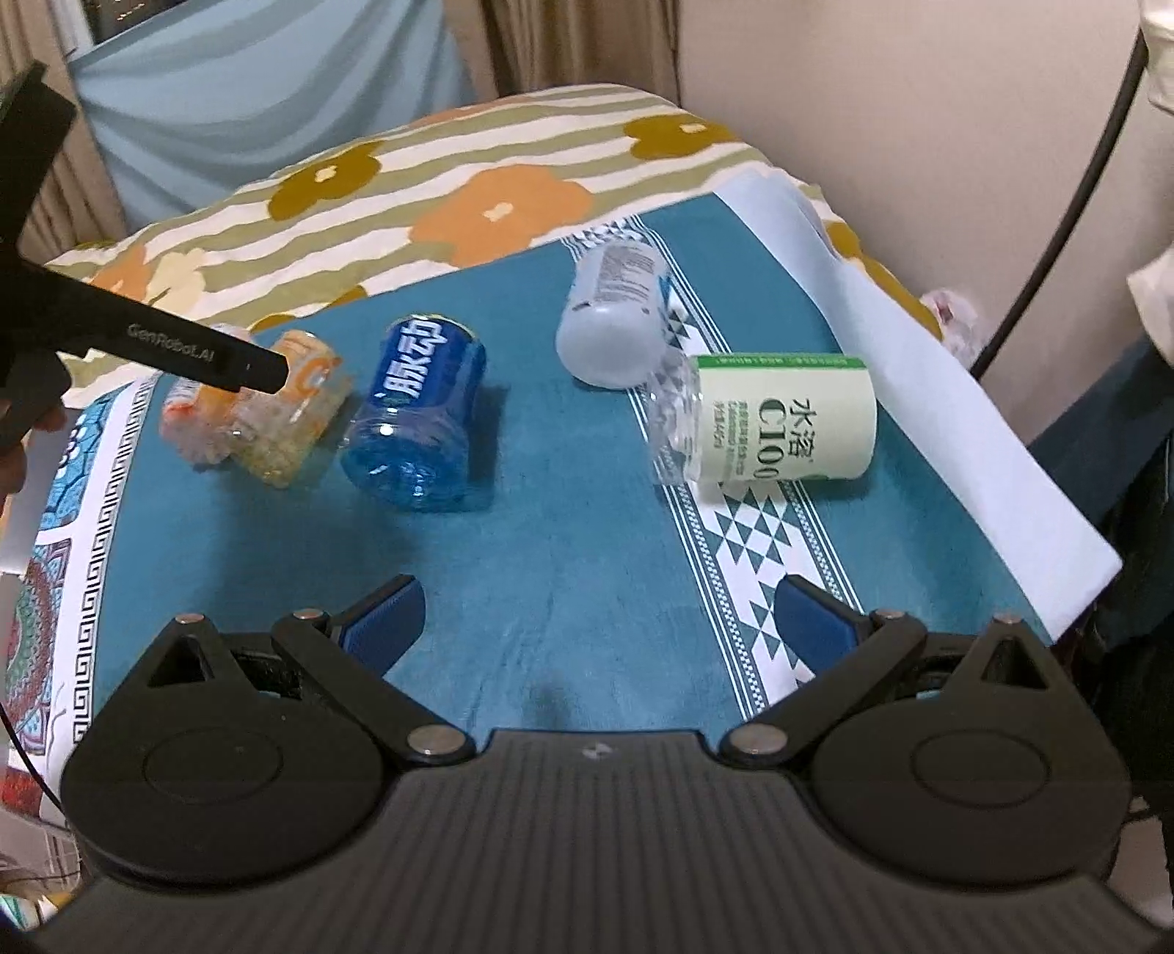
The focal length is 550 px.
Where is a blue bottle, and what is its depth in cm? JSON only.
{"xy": [405, 448], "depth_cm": 24.2}
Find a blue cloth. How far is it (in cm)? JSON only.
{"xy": [218, 94], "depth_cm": 99.1}
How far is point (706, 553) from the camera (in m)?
0.256
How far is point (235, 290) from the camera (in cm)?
76.8
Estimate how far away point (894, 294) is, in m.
0.533
